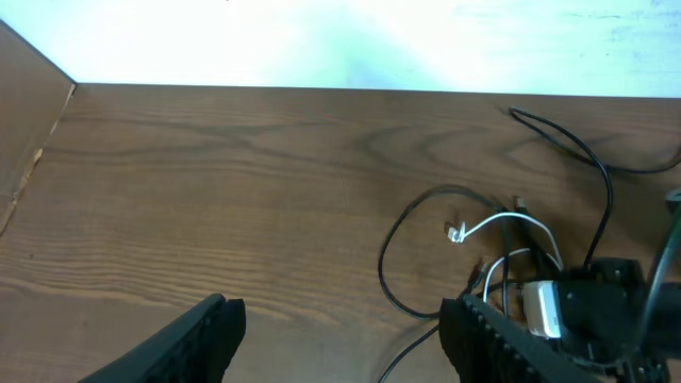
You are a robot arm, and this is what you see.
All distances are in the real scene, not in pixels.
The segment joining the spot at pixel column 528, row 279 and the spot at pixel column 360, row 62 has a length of 14 in.
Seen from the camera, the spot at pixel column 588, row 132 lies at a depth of 19 in.
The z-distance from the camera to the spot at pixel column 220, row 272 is 18 in.
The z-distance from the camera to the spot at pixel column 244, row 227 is 19 in.
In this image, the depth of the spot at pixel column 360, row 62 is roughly 20 in.
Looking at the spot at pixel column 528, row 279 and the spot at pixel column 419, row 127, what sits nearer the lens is the spot at pixel column 528, row 279.
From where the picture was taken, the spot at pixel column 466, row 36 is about 17 in away.
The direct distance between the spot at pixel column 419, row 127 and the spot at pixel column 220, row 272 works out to 14 in.
